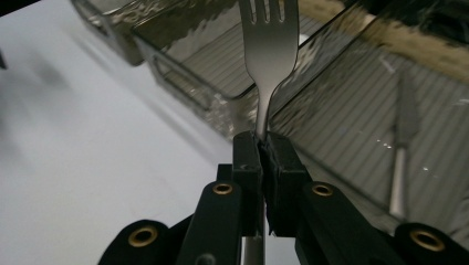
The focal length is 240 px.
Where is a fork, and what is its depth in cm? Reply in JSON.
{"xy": [271, 30], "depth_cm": 9.9}
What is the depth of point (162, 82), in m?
0.287
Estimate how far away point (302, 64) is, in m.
0.244
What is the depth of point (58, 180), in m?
0.243
